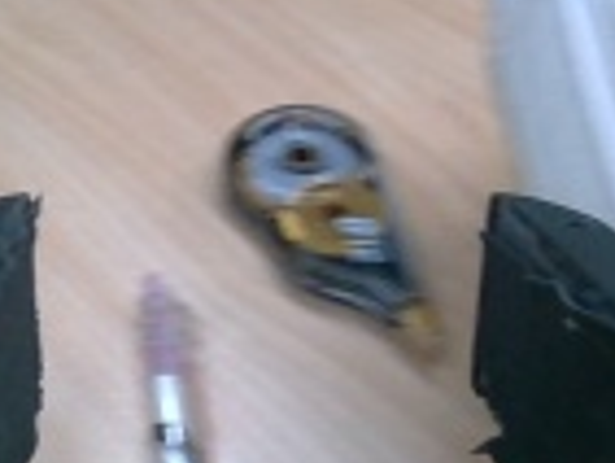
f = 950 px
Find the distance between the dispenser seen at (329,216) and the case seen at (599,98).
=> 12.0 cm
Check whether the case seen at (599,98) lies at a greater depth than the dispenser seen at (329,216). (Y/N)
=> N
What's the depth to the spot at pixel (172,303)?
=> 27.6 cm
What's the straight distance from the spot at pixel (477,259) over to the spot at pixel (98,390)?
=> 12.0 cm
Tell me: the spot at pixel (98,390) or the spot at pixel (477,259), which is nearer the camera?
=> The spot at pixel (98,390)
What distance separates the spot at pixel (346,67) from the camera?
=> 36.2 cm
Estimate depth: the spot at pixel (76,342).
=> 26.4 cm
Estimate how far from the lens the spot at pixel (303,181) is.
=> 29.7 cm
